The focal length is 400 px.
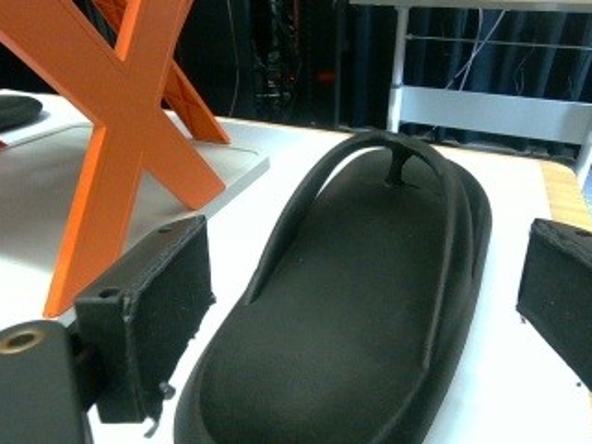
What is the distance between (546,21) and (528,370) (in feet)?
6.250

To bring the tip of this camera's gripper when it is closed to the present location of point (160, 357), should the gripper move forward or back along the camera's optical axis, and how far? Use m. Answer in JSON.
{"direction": "back", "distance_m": 0.035}

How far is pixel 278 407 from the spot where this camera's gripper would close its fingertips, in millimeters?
69

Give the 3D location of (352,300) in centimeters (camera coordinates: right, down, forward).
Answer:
(2.7, 3.6, 18.5)

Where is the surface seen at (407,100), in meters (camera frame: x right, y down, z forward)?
(0.461, -0.497, 1.616)

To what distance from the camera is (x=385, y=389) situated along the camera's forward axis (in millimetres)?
144

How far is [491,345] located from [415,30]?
187.7 centimetres

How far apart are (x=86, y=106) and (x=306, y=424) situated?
0.161 m

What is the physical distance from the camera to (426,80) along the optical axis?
1836mm

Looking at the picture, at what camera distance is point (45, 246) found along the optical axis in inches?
9.65

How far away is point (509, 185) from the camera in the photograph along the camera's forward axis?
33.0 centimetres

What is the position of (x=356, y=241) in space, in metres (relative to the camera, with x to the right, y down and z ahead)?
(0.035, 0.011, 0.226)

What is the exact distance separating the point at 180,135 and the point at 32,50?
9.2 cm

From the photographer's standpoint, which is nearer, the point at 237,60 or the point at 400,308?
the point at 400,308

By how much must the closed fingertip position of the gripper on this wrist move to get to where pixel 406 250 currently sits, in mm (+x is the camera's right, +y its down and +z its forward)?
(45, 10, 109)

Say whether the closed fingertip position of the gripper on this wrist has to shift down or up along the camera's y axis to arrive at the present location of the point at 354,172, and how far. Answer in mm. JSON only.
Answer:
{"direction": "up", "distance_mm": 44}

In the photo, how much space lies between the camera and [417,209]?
0.859ft

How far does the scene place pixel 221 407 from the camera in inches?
5.51

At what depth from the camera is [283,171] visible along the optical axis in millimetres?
359

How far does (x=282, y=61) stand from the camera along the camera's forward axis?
6.279 feet

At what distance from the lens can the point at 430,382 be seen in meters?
0.145

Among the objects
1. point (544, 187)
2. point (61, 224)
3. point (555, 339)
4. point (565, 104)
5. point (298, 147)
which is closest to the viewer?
point (555, 339)

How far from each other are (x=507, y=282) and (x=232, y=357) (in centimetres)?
16.1

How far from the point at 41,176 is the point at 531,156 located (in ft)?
6.899

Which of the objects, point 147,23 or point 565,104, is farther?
point 565,104

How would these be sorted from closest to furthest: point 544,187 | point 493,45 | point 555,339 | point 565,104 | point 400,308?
point 555,339, point 400,308, point 544,187, point 565,104, point 493,45

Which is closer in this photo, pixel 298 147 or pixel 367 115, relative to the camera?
pixel 298 147
